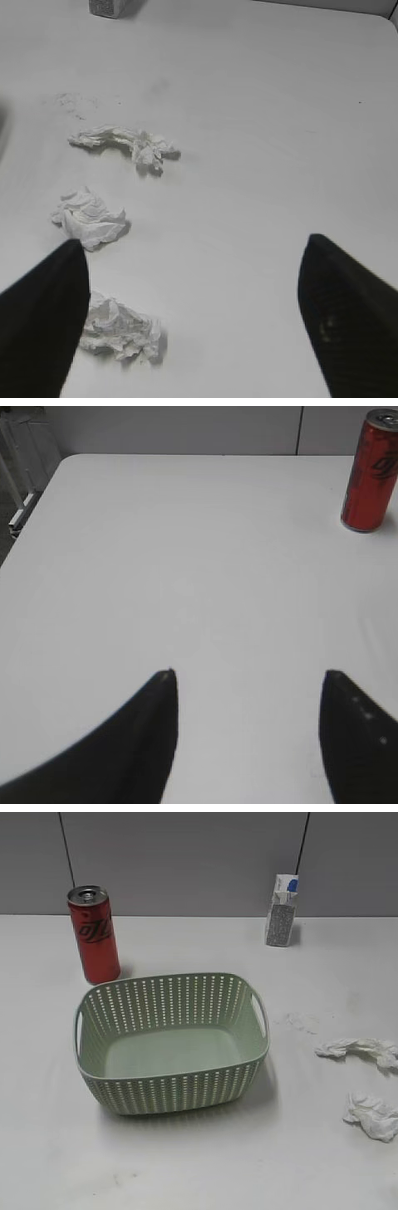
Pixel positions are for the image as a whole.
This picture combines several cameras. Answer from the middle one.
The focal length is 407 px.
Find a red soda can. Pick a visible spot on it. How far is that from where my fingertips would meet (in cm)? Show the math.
Where the fingertips would meet: at (247, 698), depth ~ 12.0 cm
Red soda can: at (376, 471), depth ~ 50.9 cm
Ahead = object depth - fingertip depth = 50.9 - 12.0 = 38.9 cm
Right of the fingertips ~ 16.7 cm
Down from the fingertips ~ -18.1 cm
Distance = sqrt(ahead**2 + right**2 + down**2) = sqrt(38.9**2 + 16.7**2 + (-18.1)**2) = 46.0 cm
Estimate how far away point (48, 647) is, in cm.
45.1
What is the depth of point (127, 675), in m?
0.423
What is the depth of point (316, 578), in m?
0.506
